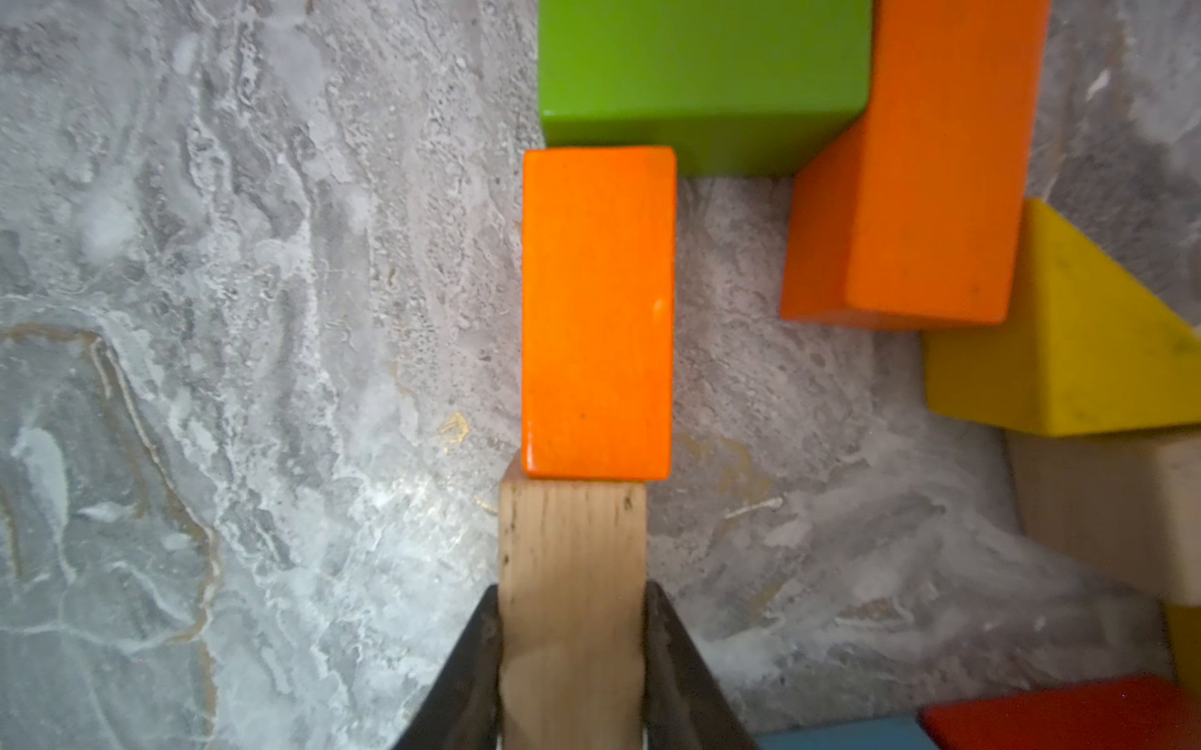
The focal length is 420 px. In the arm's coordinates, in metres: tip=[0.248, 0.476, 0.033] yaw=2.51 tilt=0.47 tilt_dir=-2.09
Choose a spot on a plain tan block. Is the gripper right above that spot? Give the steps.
Plain tan block: at (571, 559)
Going straight down, the gripper lands at: (579, 609)
Error right in the picture ≈ -0.001 m
Error up in the picture ≈ 0.017 m
Picture right, in the arm's axes = (cos(yaw), sin(yaw)) = (cos(2.51), sin(2.51)) = (-0.807, 0.590)
Picture up, in the arm's axes = (-sin(yaw), cos(yaw)) = (-0.590, -0.807)
Move = error right × picture right + error up × picture up = -0.001 × (-0.807, 0.590) + 0.017 × (-0.590, -0.807) = (-0.009, -0.014) m
Goal = tip + move = (0.248, 0.476) + (-0.009, -0.014) = (0.239, 0.462) m
Length of the move = √((-0.009)² + (-0.014)²) = 0.017 m
Lined up (within 0.02 m)? 0.017 < 0.02, so yes
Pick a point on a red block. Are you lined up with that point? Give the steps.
Red block: at (1053, 715)
Going straight down, the gripper lands at: (579, 609)
Error right in the picture ≈ 0.112 m
Error up in the picture ≈ -0.025 m
Picture right, in the arm's axes = (cos(yaw), sin(yaw)) = (cos(2.51), sin(2.51)) = (-0.807, 0.590)
Picture up, in the arm's axes = (-sin(yaw), cos(yaw)) = (-0.590, -0.807)
Move = error right × picture right + error up × picture up = 0.112 × (-0.807, 0.590) + (-0.025) × (-0.590, -0.807) = (-0.076, 0.086) m
Goal = tip + move = (0.248, 0.476) + (-0.076, 0.086) = (0.172, 0.562) m
Length of the move = √((-0.076)² + 0.086²) = 0.115 m
Lined up (within 0.02 m)? 0.115 ≥ 0.02, so no
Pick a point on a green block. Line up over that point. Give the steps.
Green block: at (702, 78)
Going straight down, the gripper lands at: (579, 609)
Error right in the picture ≈ 0.022 m
Error up in the picture ≈ 0.100 m
Picture right, in the arm's axes = (cos(yaw), sin(yaw)) = (cos(2.51), sin(2.51)) = (-0.807, 0.590)
Picture up, in the arm's axes = (-sin(yaw), cos(yaw)) = (-0.590, -0.807)
Move = error right × picture right + error up × picture up = 0.022 × (-0.807, 0.590) + 0.100 × (-0.590, -0.807) = (-0.077, -0.068) m
Goal = tip + move = (0.248, 0.476) + (-0.077, -0.068) = (0.171, 0.408) m
Length of the move = √((-0.077)² + (-0.068)²) = 0.103 m
Already lined up (within 0.02 m)? 0.103 ≥ 0.02, so no
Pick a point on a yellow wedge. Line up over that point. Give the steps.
Yellow wedge: at (1073, 337)
Going straight down, the gripper lands at: (579, 609)
Error right in the picture ≈ 0.088 m
Error up in the picture ≈ 0.057 m
Picture right, in the arm's axes = (cos(yaw), sin(yaw)) = (cos(2.51), sin(2.51)) = (-0.807, 0.590)
Picture up, in the arm's axes = (-sin(yaw), cos(yaw)) = (-0.590, -0.807)
Move = error right × picture right + error up × picture up = 0.088 × (-0.807, 0.590) + 0.057 × (-0.590, -0.807) = (-0.105, 0.006) m
Goal = tip + move = (0.248, 0.476) + (-0.105, 0.006) = (0.143, 0.482) m
Length of the move = √((-0.105)² + 0.006²) = 0.105 m
Already lined up (within 0.02 m)? 0.105 ≥ 0.02, so no
